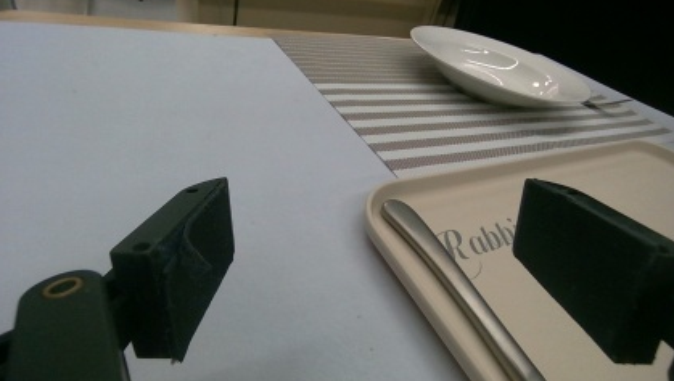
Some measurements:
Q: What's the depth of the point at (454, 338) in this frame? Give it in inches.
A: 5.4 in
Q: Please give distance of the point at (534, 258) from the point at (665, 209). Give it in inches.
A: 11.1 in
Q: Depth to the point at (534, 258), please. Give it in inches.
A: 3.8 in
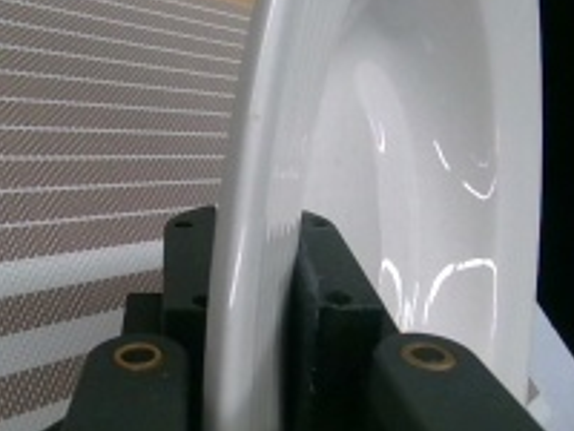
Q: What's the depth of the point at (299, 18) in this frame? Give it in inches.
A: 3.2 in
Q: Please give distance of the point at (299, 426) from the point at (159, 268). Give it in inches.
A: 5.9 in
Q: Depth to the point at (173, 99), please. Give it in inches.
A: 11.6 in
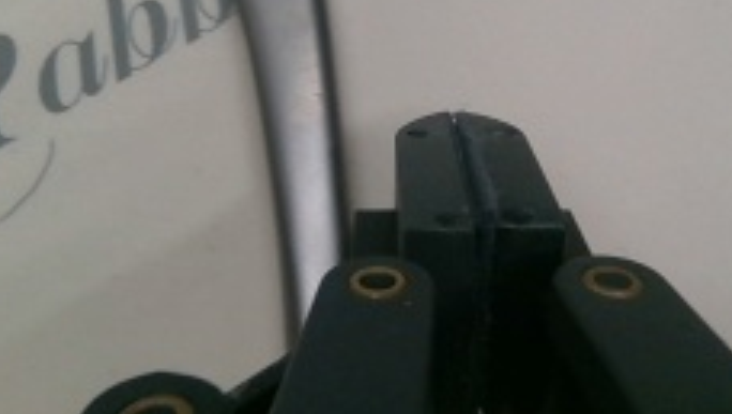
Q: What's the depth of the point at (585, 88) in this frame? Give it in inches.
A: 4.8 in
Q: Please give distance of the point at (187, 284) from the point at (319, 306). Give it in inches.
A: 1.7 in
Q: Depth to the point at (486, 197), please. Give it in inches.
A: 3.3 in
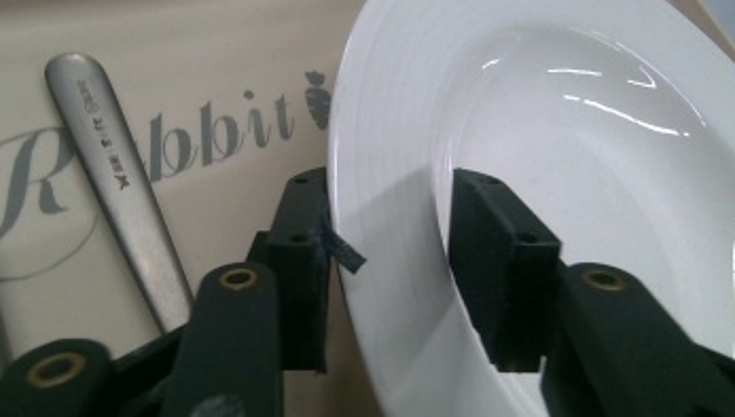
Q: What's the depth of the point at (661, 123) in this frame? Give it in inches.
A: 7.2 in
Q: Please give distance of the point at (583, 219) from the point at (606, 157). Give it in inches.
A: 1.2 in
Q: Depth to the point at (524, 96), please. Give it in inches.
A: 6.5 in
